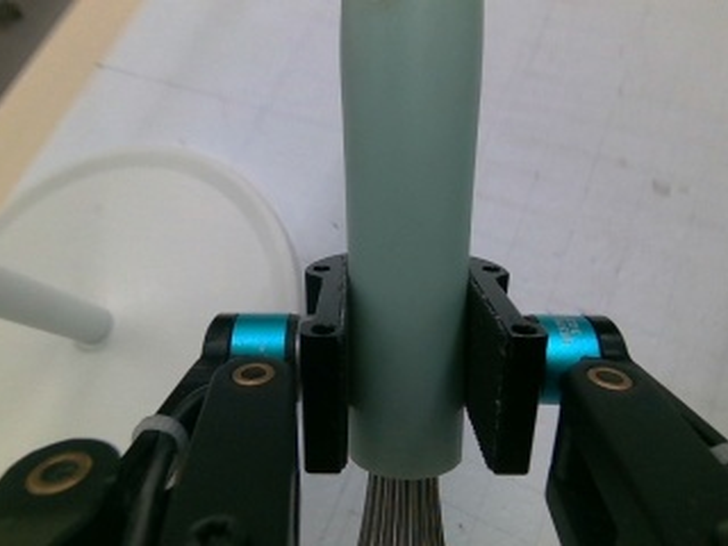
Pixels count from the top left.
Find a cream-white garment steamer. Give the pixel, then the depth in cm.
I can't tell, because I don't see any cream-white garment steamer.

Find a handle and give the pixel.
x=410, y=171

